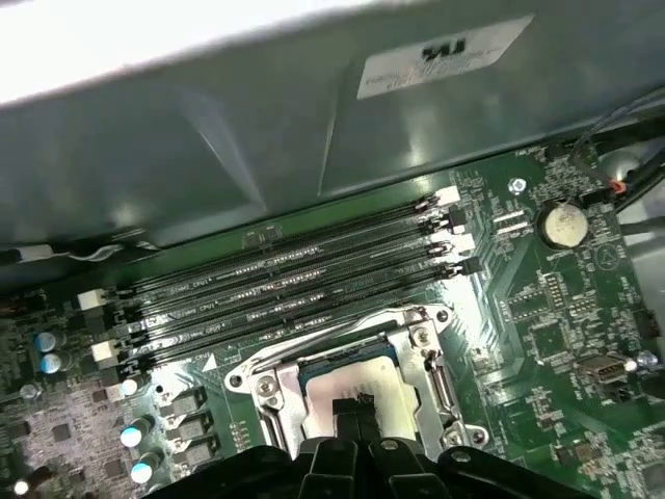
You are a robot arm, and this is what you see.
Estimate how far from the lens the surface at 562,238 is. Round it.

18 centimetres

Estimate how far from the lens the surface at 413,33 is. Round it.

6 centimetres

Estimate how far from the lens the surface at 179,467 is. Round it.

17 centimetres

Estimate how far from the lens the surface at 471,80 is. Round it.

9 centimetres

Estimate how far from the lens the surface at 425,315 is. Round it.

18 centimetres

Estimate how far from the lens the surface at 507,33 is. Round it.

7 centimetres

Distance, the surface at 562,238 to the surface at 425,315? Round it.

7 centimetres

Please tell me the depth of the surface at 217,242 as seen from the camera. Round it.

18 centimetres

